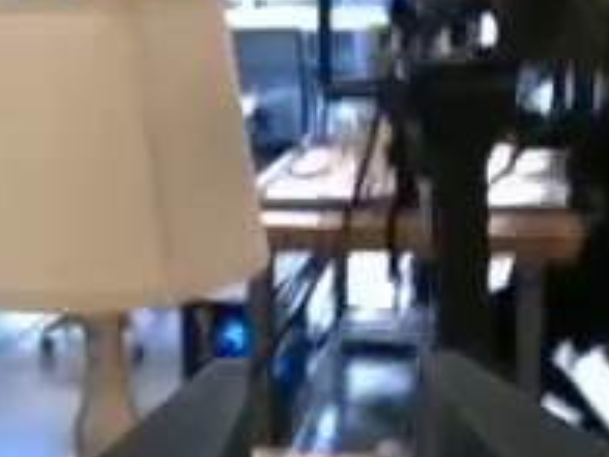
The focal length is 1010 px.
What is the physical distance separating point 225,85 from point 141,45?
0.271ft

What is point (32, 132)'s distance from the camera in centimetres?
62.9

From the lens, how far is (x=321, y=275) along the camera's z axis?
293.4cm

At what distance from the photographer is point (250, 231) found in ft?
2.353

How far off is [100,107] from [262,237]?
16.5 cm

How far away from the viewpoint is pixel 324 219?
2.063 m

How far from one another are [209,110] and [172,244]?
0.095 meters

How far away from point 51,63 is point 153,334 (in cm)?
300.8

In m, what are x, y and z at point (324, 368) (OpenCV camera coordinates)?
(0.053, 0.402, 2.905)

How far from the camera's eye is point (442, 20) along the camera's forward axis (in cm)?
43.3

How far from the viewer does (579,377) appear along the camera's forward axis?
7.525 feet

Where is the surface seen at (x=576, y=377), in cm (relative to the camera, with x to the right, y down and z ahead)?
(60.6, 33.5, 229.2)

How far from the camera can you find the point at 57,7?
0.612m

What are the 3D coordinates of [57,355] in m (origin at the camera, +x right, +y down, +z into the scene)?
(-0.879, 0.451, 3.523)

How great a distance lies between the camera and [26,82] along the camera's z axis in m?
0.623

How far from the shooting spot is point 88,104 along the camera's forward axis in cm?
62.3
